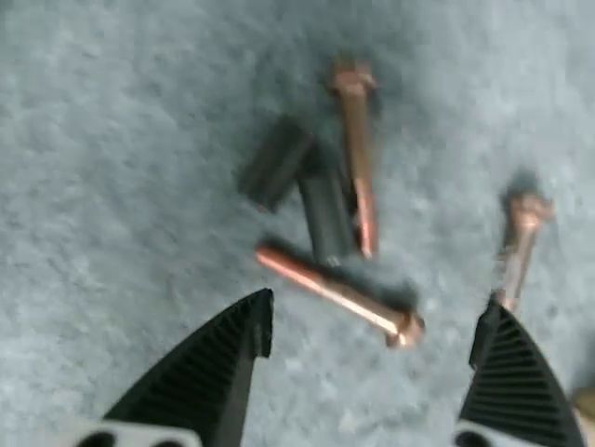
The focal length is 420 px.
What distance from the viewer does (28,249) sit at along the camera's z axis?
169 mm

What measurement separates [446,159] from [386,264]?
52 mm

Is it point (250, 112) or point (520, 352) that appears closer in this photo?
point (520, 352)

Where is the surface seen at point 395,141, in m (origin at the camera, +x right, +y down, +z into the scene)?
(0.037, -0.035, 0.178)

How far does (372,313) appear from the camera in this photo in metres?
0.17

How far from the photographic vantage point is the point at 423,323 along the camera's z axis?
0.18 metres

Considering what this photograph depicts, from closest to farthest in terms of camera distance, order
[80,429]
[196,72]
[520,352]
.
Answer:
[80,429], [520,352], [196,72]

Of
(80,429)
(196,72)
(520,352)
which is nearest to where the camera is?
(80,429)

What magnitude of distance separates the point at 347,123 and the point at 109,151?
0.317 ft

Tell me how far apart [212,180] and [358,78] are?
7.1 centimetres

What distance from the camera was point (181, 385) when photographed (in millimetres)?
87

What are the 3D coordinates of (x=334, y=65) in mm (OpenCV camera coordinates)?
(10, -65, 173)

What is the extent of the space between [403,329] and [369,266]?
0.03 m

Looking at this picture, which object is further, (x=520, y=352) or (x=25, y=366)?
(x=25, y=366)

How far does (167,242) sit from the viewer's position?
0.17 m

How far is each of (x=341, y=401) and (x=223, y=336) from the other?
0.10 m

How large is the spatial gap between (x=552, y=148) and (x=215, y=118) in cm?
14.6

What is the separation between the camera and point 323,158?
0.18 meters

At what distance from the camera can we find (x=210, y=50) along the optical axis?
16.9cm

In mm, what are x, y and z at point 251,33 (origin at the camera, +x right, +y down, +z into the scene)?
(-23, -77, 170)

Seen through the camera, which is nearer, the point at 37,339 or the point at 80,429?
the point at 80,429

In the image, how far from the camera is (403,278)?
0.18 m

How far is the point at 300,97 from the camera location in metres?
0.17
